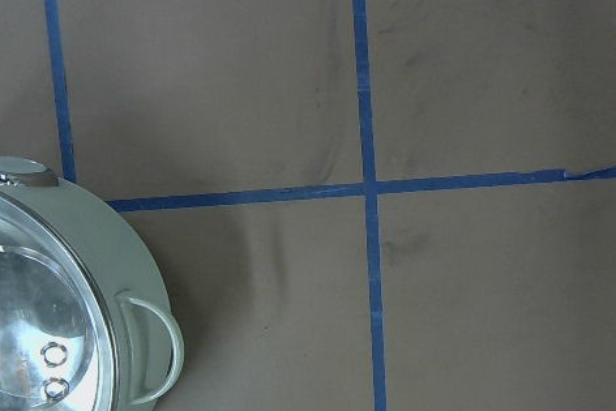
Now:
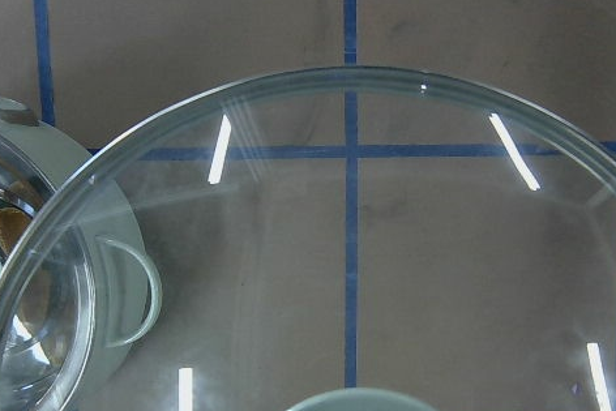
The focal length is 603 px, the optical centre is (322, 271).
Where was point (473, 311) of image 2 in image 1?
[504, 345]
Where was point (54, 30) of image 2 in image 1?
[71, 87]
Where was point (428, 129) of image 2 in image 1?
[448, 163]
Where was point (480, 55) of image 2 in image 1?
[498, 84]
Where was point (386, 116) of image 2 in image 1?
[404, 152]
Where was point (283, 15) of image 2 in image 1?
[295, 57]
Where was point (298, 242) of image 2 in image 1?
[320, 283]
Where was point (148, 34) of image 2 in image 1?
[162, 85]
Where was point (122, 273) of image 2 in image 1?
[142, 330]
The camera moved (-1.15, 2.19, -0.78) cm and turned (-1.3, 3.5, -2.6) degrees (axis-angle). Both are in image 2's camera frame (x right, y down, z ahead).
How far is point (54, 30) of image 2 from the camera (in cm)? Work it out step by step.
Match in image 1: (71, 87)
Lens distortion: small
Without the rotation = (71, 87) rotated by (1.3, -3.5, 2.6) degrees = (34, 54)
Parallax in y = 54 - 30 = 24 px
Pixels from centre = 54 - 271 = -217 px
Depth = (focal length * move down - pixels from centre * move ahead) / parallax = (603 * 2.19 - (-217) * (-0.78)) / 24 = (1320.57 - 169.26) / 24 = 1151.31 / 24 = 48.0 cm
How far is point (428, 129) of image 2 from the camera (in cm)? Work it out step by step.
Match in image 1: (448, 163)
Lens distortion: small
Without the rotation = (448, 163) rotated by (1.3, -3.5, 2.6) degrees = (415, 155)
Parallax in y = 155 - 129 = 26 px
Pixels from centre = 155 - 271 = -116 px
Depth = (focal length * move down - pixels from centre * move ahead) / parallax = (603 * 2.19 - (-116) * (-0.78)) / 26 = (1320.57 - 90.48) / 26 = 1230.09 / 26 = 47.3 cm
